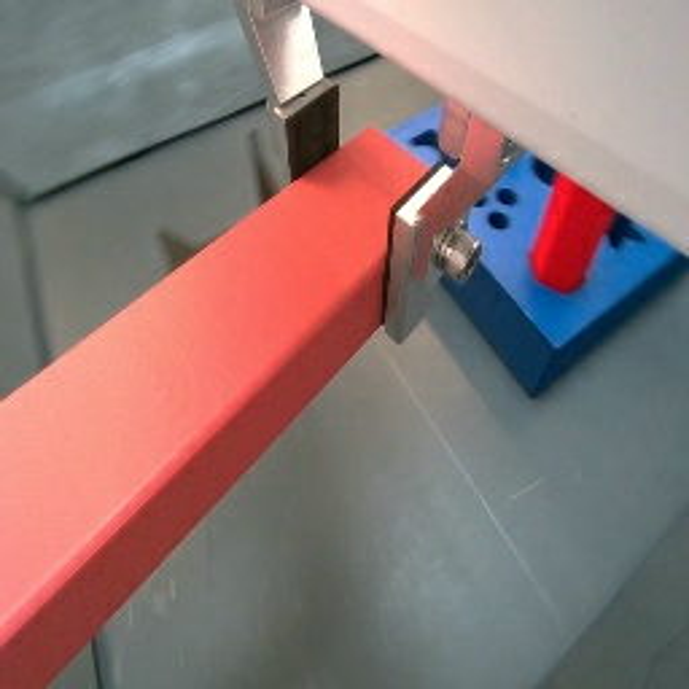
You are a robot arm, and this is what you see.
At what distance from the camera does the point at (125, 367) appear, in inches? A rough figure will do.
Approximately 4 inches.
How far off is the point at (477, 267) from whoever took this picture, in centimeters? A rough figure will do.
Approximately 34 centimeters.
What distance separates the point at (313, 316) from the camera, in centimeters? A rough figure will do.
Approximately 12 centimeters.
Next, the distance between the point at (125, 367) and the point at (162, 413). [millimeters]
Approximately 15 millimeters.
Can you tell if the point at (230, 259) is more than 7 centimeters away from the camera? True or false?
True.
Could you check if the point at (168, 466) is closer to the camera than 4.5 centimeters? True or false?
False.
